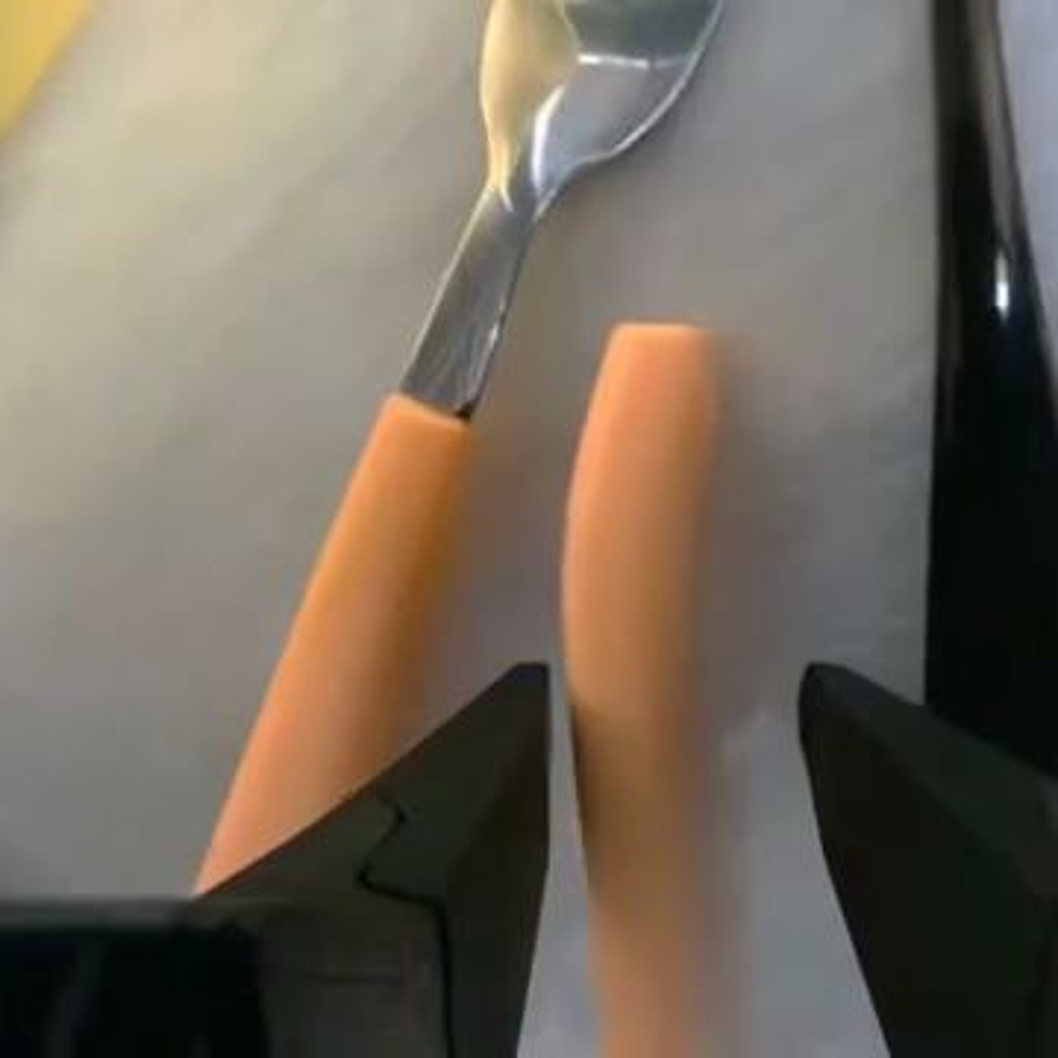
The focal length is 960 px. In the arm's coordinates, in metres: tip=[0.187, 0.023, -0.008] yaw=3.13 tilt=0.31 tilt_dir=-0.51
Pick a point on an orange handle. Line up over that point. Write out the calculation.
Orange handle: pixel (636, 589)
Spot straight below the gripper: (683, 703)
Offset right in the picture ≈ -0.004 m
Offset up in the picture ≈ 0.015 m
Picture right, in the arm's axes = (cos(yaw), sin(yaw)) = (cos(3.13), sin(3.13)) = (-1.000, 0.012)
Picture up, in the arm's axes = (-sin(yaw), cos(yaw)) = (-0.012, -1.000)
Move = offset right × picture right + offset up × picture up = -0.004 × (-1.000, 0.012) + 0.015 × (-0.012, -1.000) = (0.004, -0.015) m
Goal = tip + move = (0.187, 0.023) + (0.004, -0.015) = (0.191, 0.008) m
Length of the move = √(0.004² + (-0.015)²) = 0.016 m
Lined up already (within 0.02 m)? 0.016 < 0.02, so yes
